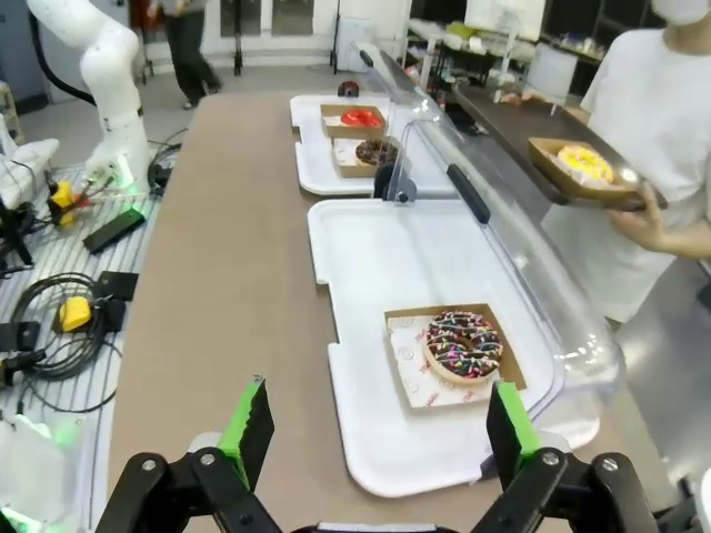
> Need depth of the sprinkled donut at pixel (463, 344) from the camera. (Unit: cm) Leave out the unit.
45.3
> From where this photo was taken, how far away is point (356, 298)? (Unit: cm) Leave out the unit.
52.5
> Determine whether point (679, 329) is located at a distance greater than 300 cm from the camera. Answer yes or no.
No
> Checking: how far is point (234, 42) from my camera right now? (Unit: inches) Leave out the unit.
149.2
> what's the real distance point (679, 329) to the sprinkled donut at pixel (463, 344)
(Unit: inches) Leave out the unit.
86.9
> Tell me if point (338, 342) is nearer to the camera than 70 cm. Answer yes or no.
Yes
